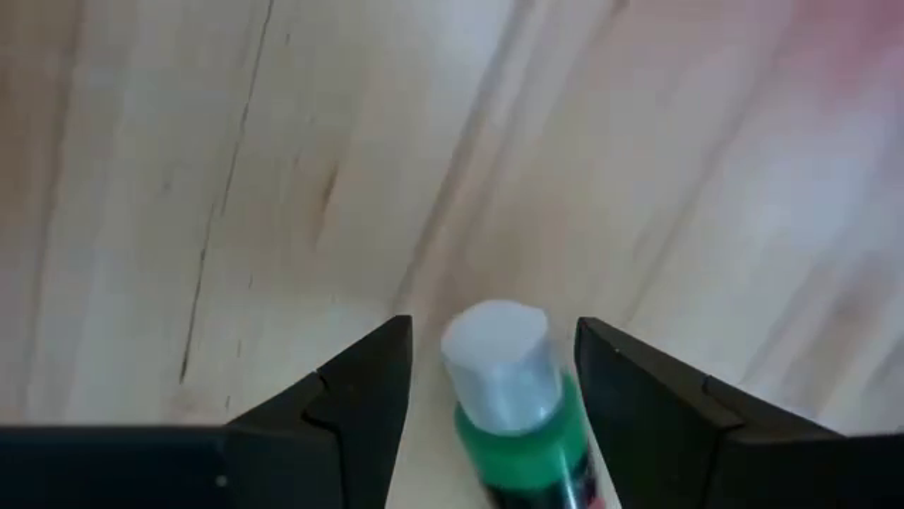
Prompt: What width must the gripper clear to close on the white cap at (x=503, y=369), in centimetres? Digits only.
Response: 2.5

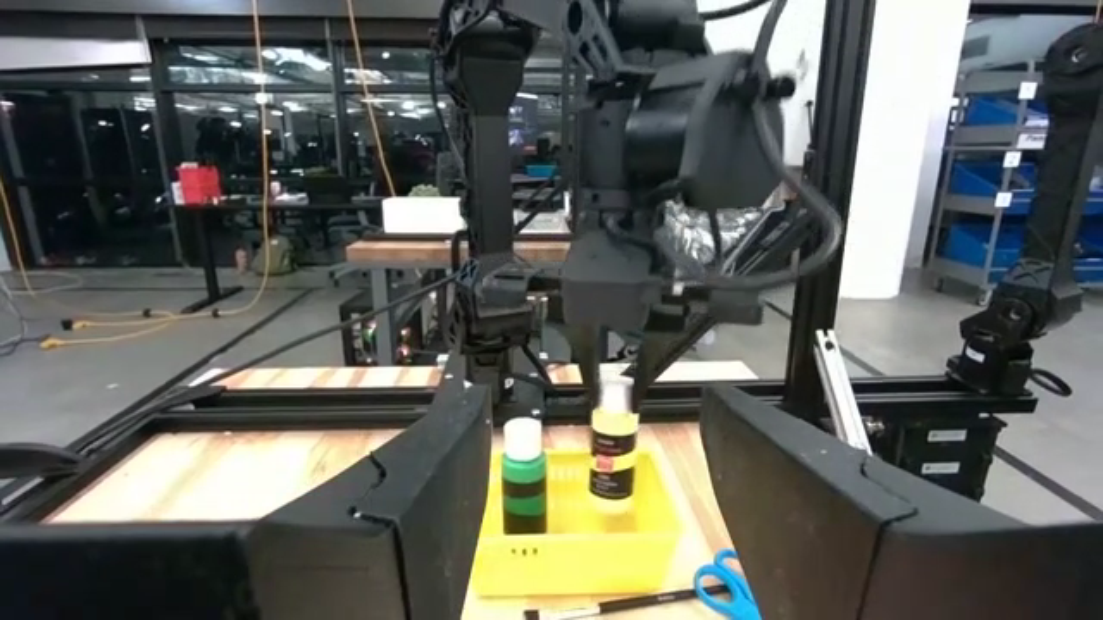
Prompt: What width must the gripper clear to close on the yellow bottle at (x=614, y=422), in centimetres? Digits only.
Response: 3.1

